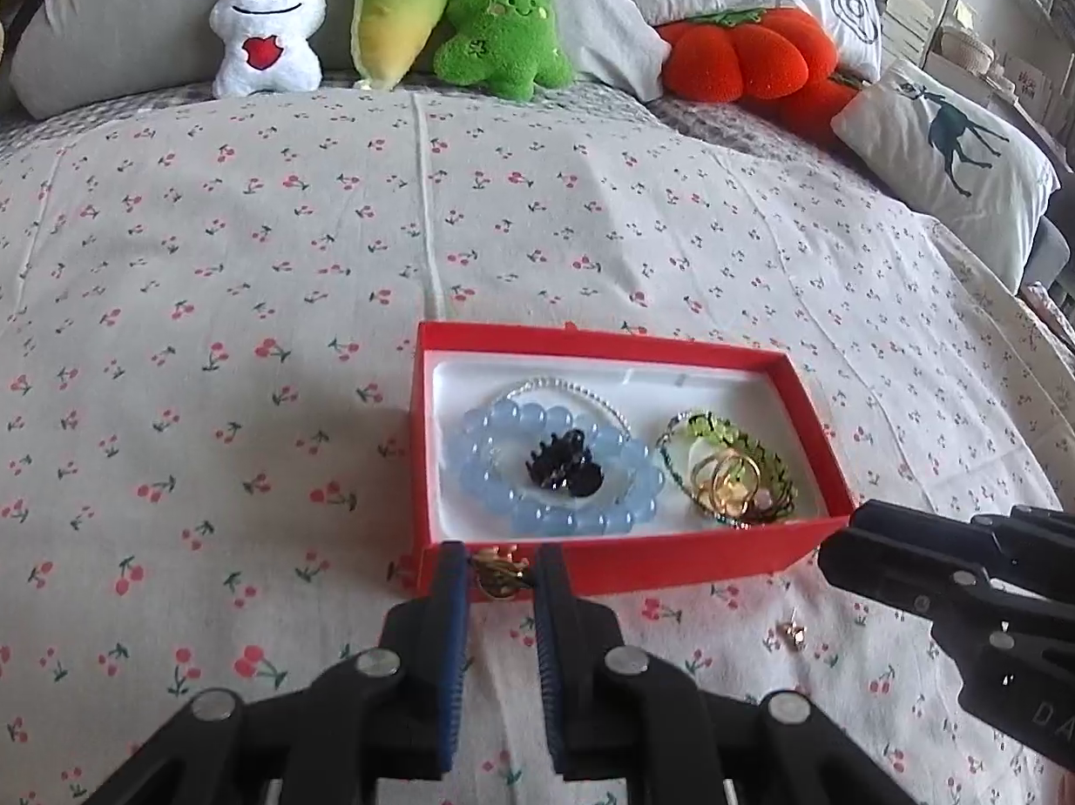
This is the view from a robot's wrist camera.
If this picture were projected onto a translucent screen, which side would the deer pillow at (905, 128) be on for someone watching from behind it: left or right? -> left
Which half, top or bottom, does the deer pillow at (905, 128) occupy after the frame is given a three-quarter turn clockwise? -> top
